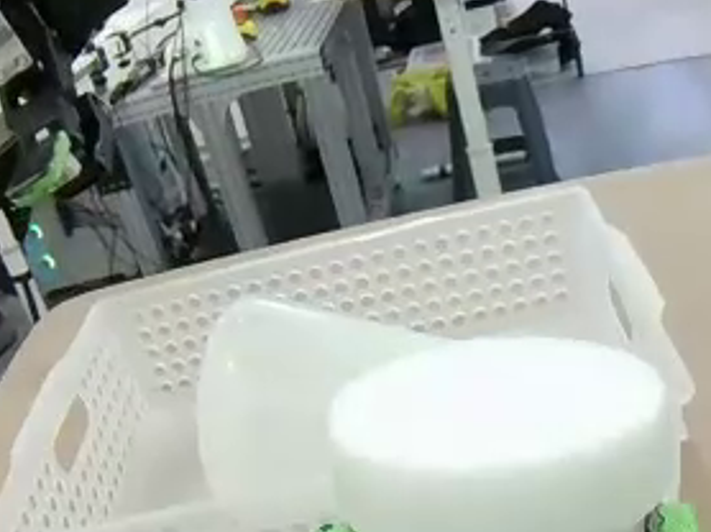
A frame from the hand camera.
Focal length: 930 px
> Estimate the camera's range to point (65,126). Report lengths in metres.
0.383 m.
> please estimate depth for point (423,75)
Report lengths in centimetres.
364.5 cm.
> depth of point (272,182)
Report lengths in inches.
111.1 in.
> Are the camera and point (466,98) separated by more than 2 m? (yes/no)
Yes.
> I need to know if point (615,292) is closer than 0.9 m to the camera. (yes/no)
Yes.
